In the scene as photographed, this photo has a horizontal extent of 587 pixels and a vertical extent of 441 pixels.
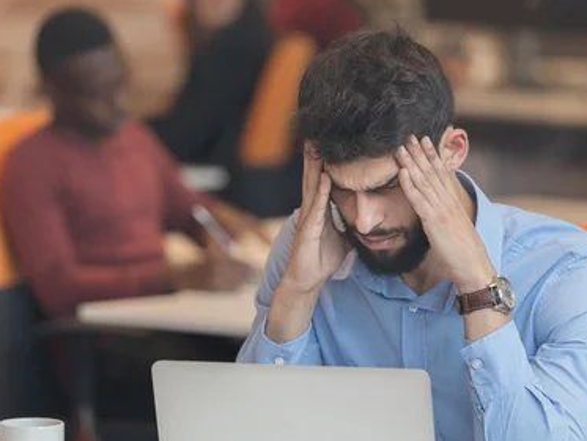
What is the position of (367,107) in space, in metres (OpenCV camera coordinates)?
(0.08, -0.12, 3.40)

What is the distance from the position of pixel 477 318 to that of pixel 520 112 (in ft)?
25.1

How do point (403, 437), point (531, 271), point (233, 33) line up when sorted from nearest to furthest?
point (403, 437) → point (531, 271) → point (233, 33)

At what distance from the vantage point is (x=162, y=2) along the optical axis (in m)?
13.2

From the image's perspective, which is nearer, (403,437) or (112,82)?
(403,437)

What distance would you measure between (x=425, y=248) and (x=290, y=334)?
9.2 inches

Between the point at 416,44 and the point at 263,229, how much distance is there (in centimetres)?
340

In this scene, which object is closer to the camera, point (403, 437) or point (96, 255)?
point (403, 437)

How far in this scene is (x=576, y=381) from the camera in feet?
11.3

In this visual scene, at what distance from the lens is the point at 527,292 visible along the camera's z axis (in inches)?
140

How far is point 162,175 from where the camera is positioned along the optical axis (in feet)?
23.0

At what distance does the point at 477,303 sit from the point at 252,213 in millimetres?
5797

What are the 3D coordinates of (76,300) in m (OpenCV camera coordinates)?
(-0.44, 0.16, 6.22)

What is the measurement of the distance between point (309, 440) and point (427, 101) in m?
0.58

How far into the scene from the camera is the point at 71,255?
6342 millimetres

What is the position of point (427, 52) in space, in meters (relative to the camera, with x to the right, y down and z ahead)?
(0.15, -0.19, 3.53)

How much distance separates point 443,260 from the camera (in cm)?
340

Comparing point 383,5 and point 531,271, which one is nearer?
point 531,271

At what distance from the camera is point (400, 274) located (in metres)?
3.61

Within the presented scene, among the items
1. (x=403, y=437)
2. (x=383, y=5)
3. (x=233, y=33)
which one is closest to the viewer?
(x=403, y=437)

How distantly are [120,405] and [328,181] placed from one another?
8.61 feet

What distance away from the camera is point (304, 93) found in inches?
137

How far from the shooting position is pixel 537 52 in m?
12.2
